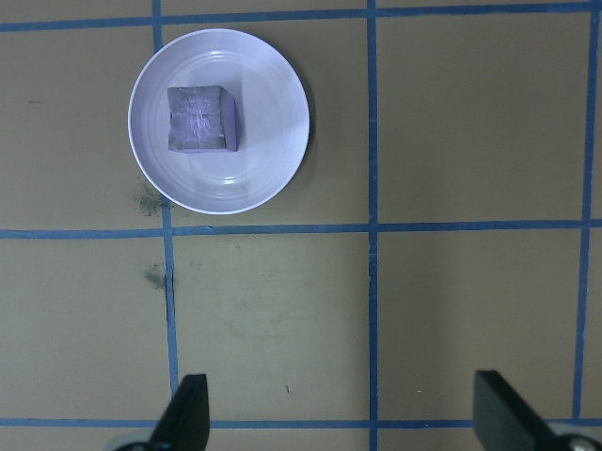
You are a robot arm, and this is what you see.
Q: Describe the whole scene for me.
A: A tan surface seen from above is divided into a grid by blue lines. A round, pale lavender plate sits toward the upper left with a purplish block on it, and there are two dark smudges on the surface below the plate. Dark gripper fingers show at the bottom edge, and most of the grid is empty.
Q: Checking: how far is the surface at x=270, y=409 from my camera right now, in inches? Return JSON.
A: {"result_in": 20.8}
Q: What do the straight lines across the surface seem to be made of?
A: Strips of tape
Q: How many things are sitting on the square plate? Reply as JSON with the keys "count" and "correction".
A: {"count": 1, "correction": "The plate is round, not square."}
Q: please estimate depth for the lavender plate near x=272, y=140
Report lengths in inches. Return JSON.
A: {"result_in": 19.4}
